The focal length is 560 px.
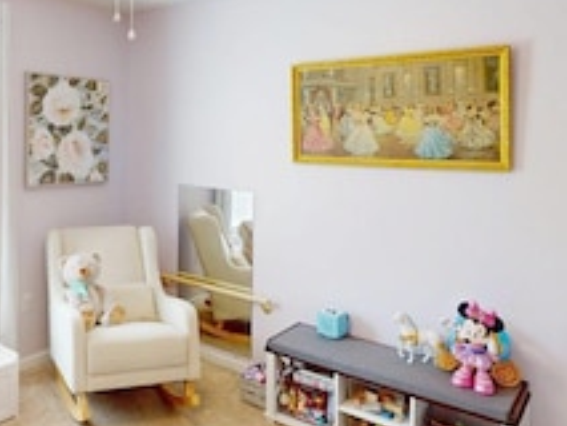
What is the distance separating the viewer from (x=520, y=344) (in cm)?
269

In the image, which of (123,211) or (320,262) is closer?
(320,262)

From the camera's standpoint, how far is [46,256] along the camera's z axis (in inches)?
123

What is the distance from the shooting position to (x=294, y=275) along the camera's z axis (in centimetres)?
318

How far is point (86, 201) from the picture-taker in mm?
3408

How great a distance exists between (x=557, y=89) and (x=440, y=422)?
1463mm

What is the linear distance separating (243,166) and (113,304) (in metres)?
1.07

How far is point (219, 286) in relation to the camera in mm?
3428

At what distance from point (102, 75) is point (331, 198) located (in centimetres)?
165

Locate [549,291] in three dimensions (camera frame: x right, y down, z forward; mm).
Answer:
(1018, 289, 2615)

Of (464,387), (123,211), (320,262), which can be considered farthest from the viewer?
(123,211)

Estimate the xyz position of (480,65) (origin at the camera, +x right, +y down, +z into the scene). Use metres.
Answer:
(0.79, -0.66, 2.57)

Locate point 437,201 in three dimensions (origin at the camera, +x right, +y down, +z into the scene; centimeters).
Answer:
(64, -8, 277)

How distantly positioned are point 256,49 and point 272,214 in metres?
0.94

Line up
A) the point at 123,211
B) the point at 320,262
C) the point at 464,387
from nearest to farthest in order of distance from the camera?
the point at 464,387 → the point at 320,262 → the point at 123,211

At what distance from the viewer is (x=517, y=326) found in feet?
8.83

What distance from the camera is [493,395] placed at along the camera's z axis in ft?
8.26

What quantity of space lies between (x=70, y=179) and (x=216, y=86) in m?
1.07

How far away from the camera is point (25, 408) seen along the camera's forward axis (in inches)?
108

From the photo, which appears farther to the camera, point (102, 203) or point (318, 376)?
point (102, 203)

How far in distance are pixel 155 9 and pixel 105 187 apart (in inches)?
47.9

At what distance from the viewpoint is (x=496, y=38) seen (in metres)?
2.55
